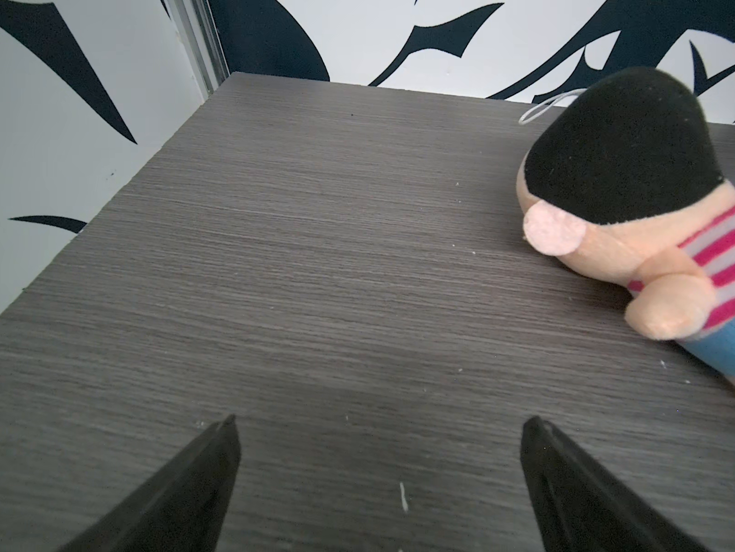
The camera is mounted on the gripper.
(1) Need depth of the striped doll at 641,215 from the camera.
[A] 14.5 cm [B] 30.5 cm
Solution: [A] 14.5 cm
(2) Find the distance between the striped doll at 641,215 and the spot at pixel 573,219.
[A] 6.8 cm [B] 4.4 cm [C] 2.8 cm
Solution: [C] 2.8 cm
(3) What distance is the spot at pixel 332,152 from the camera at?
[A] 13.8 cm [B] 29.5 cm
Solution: [B] 29.5 cm
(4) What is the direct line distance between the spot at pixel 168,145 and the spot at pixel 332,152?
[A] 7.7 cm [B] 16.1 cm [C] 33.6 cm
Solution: [B] 16.1 cm
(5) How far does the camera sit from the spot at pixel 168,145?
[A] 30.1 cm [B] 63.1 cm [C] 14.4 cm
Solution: [A] 30.1 cm
